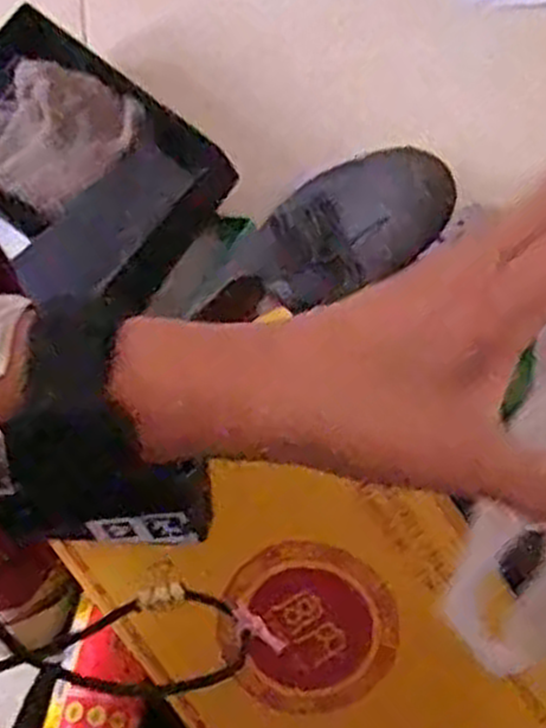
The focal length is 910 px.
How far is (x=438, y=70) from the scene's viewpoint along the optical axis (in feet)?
2.88

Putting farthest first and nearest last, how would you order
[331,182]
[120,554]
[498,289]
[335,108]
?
[335,108] > [331,182] > [120,554] > [498,289]

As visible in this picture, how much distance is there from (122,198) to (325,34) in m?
0.27

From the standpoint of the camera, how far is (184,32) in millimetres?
922

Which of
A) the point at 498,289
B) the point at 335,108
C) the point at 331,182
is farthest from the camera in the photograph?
the point at 335,108

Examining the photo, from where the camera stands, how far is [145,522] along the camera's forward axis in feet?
1.04

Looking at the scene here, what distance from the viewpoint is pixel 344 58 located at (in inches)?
35.00

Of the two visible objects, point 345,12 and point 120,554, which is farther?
point 345,12

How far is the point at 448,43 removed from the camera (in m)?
0.88

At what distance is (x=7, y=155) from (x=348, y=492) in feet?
1.40

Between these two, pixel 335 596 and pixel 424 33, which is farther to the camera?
pixel 424 33

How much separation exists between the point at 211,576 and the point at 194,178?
0.37m

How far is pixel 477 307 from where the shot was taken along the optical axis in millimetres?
284

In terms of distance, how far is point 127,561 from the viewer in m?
0.54

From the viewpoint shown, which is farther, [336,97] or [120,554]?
[336,97]

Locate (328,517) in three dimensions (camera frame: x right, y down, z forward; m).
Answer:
(0.033, 0.092, 0.539)

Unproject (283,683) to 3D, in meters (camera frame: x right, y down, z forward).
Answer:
(0.006, 0.196, 0.549)

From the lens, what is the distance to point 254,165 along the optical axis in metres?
0.87

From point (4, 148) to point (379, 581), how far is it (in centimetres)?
47.6

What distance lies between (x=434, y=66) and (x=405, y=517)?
20.03 inches

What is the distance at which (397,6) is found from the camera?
894 millimetres

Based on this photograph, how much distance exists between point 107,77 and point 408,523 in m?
0.45

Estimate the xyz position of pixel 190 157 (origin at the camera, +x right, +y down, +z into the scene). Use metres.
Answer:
(-0.068, -0.170, 0.783)
